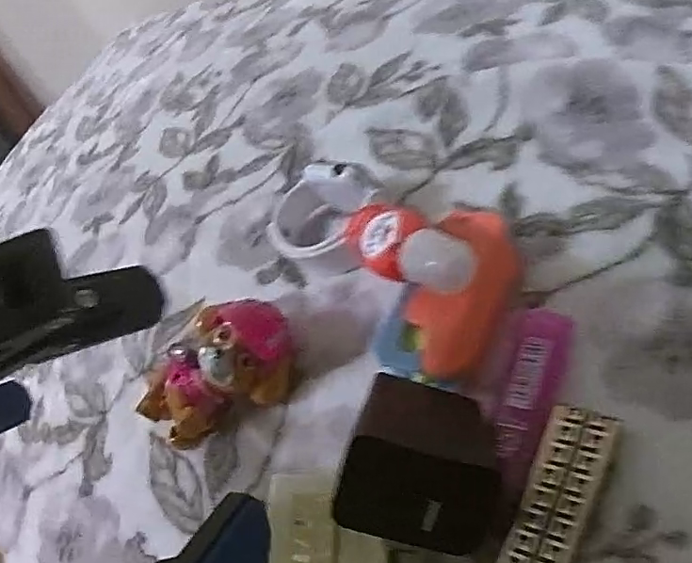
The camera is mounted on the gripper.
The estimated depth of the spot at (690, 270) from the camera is 189mm.
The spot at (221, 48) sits 507mm from the camera.
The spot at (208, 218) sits 345mm from the camera.
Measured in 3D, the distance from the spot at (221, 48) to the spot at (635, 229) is 428mm.
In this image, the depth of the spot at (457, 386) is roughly 199mm.
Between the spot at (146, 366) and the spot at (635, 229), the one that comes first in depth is the spot at (635, 229).
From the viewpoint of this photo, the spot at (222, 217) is 338mm away.
